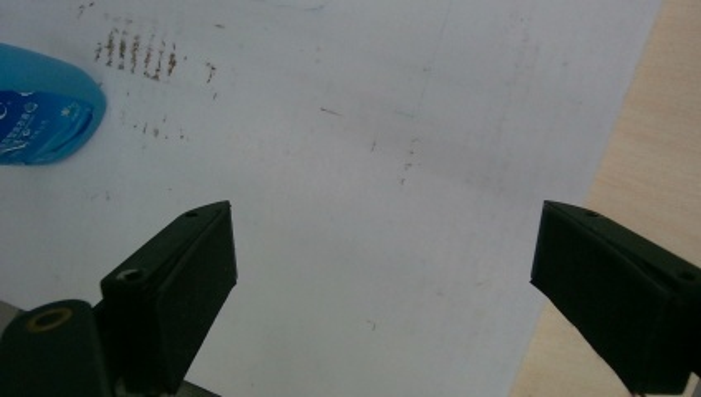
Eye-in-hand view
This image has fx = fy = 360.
(1) Depth to the bottle near column 45, row 106, please. Roughly is fine.
Solution: About 0.24 metres
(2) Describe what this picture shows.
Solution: An open black two-jawed gripper is poised over a scuffed white sheet on a light wood-look surface, with part of a blue container at the left edge.
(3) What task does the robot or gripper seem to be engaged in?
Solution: The open gripper seems to be getting ready to pick something up from the surface, though it isn't holding anything yet.
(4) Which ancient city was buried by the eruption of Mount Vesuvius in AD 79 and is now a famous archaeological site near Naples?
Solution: The city was Pompeii.
(5) When you look at this picture and think about how far things are from the camera, which would you say is nearer, pixel column 189, row 139 or pixel column 605, row 58?
Solution: Pixel column 605, row 58
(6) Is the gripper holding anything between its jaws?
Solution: No, it's empty.
